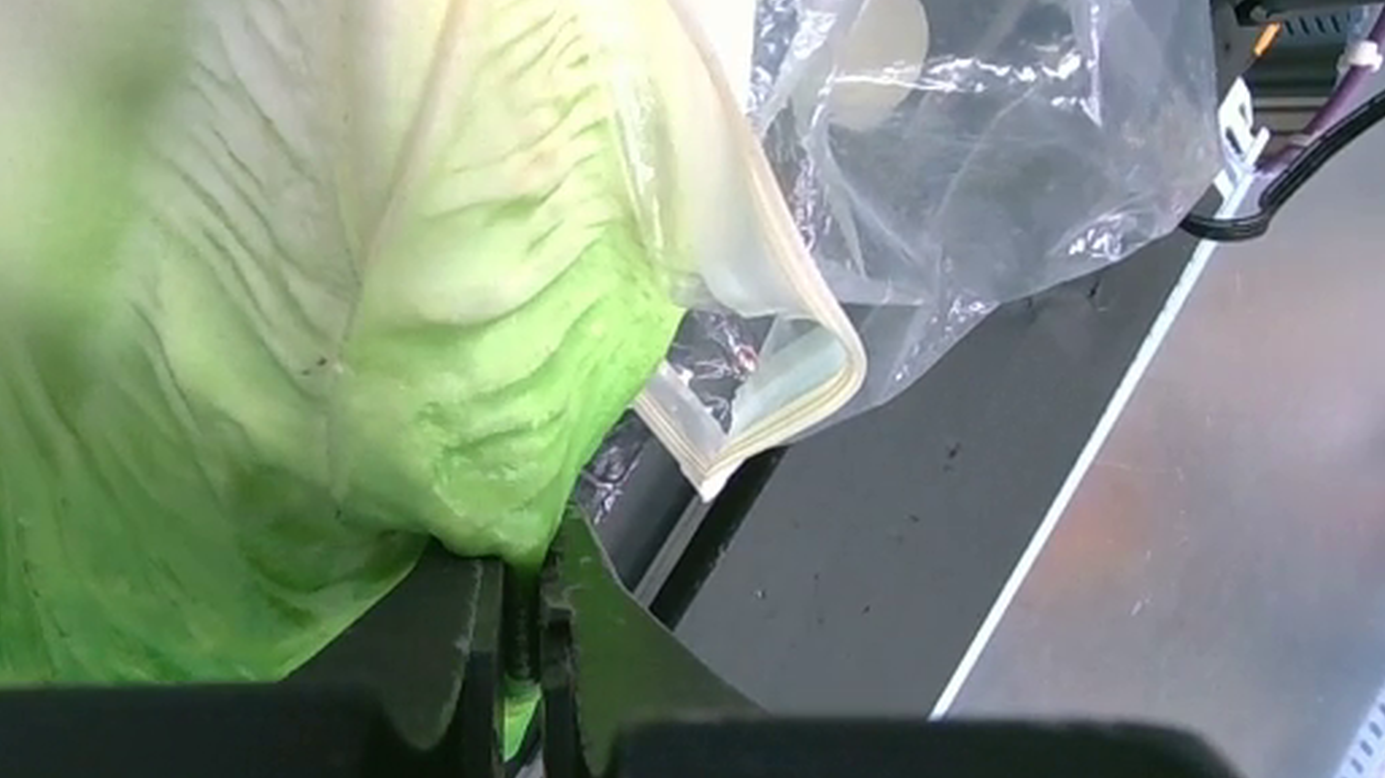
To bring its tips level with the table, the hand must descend 0.090 m.
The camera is 0.213 m above the table.
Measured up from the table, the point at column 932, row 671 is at 0.000 m.
